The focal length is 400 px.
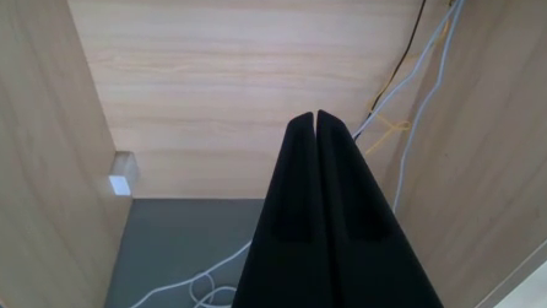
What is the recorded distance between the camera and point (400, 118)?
1002 millimetres

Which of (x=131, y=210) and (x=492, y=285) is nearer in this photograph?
(x=492, y=285)

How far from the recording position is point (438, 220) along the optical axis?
837 mm

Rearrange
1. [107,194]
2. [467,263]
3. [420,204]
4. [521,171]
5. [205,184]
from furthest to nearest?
[205,184] → [107,194] → [420,204] → [467,263] → [521,171]

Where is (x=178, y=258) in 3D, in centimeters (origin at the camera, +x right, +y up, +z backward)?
(-25.3, -28.5, -112.7)

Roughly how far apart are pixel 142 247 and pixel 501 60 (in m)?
0.968

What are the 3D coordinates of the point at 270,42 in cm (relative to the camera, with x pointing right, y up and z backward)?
(-0.3, 23.3, -85.6)

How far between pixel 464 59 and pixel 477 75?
5.8 centimetres

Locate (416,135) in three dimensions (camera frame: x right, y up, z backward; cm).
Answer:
(33.8, 4.1, -94.3)

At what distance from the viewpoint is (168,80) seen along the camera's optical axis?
3.020 ft

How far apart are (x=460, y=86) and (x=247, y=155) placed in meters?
0.565

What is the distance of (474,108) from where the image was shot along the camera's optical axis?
0.714 meters

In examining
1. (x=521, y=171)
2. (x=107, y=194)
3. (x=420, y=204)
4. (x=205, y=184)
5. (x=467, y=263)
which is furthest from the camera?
(x=205, y=184)

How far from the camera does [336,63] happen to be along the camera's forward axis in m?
0.894

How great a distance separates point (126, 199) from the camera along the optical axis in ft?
3.834

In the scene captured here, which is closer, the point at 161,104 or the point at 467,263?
the point at 467,263

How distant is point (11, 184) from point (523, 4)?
2.729 feet

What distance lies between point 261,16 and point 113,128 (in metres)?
0.475

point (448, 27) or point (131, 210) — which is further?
point (131, 210)

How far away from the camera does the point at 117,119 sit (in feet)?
3.283

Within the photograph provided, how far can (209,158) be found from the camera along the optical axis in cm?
111.6

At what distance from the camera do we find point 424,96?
905 millimetres

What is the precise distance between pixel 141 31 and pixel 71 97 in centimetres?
19.0
